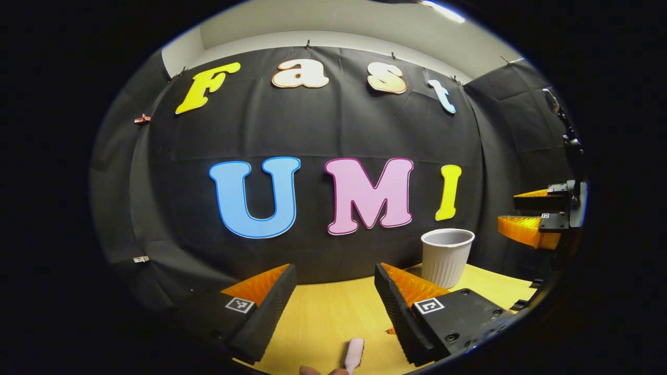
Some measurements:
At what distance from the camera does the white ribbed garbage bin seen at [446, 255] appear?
42.1 centimetres.

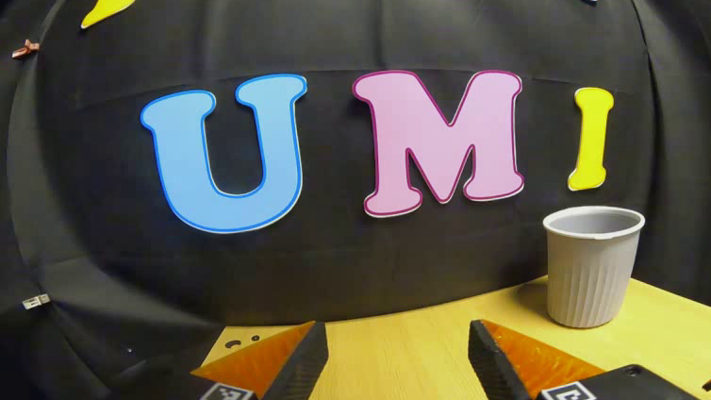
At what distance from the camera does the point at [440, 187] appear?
52.6 centimetres.

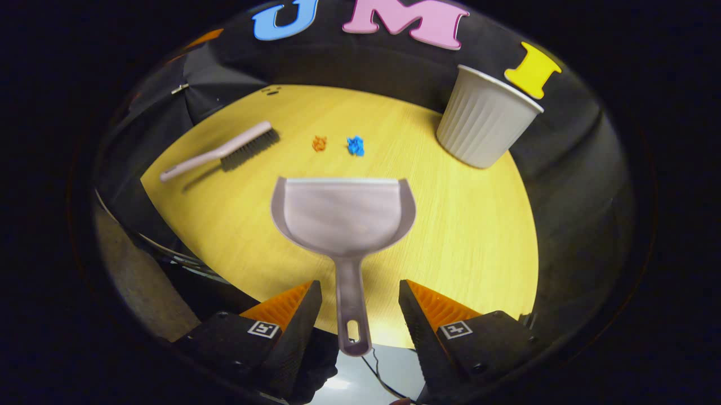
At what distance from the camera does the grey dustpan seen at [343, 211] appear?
27.0 centimetres.

